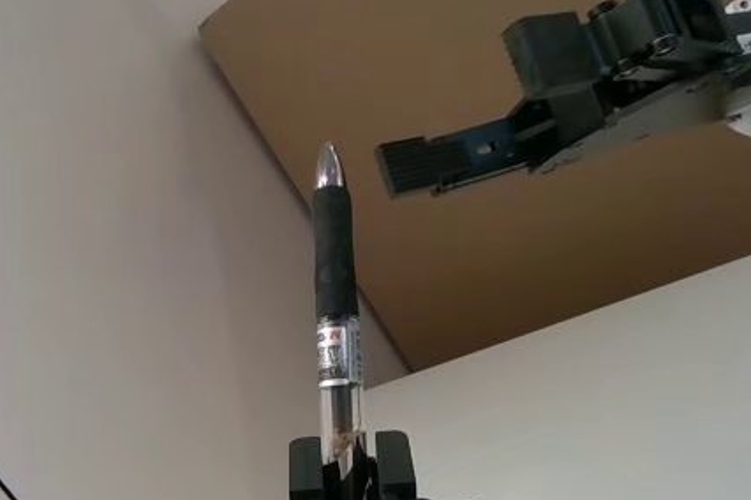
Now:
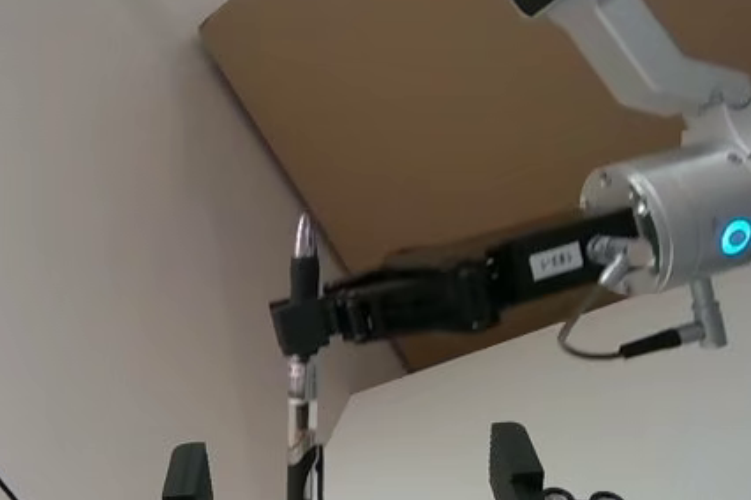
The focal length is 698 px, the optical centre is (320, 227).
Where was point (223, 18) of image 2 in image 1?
[223, 18]
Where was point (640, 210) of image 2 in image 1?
moved
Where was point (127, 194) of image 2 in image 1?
[128, 194]
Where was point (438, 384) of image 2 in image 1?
[440, 384]
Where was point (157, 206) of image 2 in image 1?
[158, 207]
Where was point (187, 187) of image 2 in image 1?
[188, 187]
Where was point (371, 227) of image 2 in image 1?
[372, 227]
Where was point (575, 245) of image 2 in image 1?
moved
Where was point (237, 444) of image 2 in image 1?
[238, 445]
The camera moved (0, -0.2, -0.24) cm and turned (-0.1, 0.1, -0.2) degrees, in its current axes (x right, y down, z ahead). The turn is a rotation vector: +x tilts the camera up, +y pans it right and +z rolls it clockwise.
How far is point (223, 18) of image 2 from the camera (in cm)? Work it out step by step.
Match in image 1: (223, 18)
Lens distortion: small
Corrected for the turn = (223, 18) rotated by (0.1, -0.1, 0.2) degrees = (222, 16)
Shift in y = 16 − 18 = -2 px, too small to triangulate
Estimated depth ≈ 84.2 cm
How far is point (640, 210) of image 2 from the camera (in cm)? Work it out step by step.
Match in image 1: it moved, so can't triangulate
Estimated depth ≈ 27.0 cm
